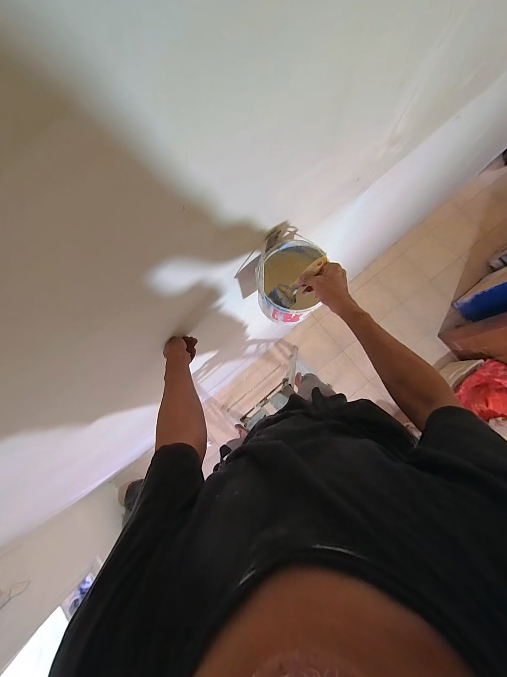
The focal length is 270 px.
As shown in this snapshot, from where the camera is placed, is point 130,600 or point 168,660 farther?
point 130,600

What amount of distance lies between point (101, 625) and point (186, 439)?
0.23m

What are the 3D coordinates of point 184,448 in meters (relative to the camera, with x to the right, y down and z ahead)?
(-0.103, 0.164, 0.397)

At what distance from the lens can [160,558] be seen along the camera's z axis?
247 mm

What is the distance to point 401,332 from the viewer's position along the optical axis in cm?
237.9

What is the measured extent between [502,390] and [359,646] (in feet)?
7.92

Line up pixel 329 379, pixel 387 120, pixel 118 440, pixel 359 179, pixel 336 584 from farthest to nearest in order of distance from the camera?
pixel 329 379 > pixel 118 440 > pixel 359 179 > pixel 387 120 > pixel 336 584

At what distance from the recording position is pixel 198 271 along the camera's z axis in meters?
0.53

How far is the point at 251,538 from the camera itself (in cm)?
24.3

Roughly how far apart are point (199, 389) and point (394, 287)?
6.878ft

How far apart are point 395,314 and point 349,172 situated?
7.014 ft

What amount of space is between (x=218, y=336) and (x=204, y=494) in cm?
90.2

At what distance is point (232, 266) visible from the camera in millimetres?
614

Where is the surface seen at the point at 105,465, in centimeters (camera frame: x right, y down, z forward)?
(-98.8, 84.8, 177.4)

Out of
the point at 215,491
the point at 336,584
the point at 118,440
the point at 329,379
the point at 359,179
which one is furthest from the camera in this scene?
the point at 329,379

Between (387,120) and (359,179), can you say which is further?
(359,179)

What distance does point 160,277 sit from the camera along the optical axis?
46.8 cm

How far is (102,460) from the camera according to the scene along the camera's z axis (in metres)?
1.76

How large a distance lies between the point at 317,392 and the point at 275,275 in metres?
0.37

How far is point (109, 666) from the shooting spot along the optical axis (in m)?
0.18

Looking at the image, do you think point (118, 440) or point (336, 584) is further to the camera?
point (118, 440)

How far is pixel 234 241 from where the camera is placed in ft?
1.73

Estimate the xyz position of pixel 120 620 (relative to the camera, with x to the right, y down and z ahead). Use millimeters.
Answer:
(-103, 218, 206)
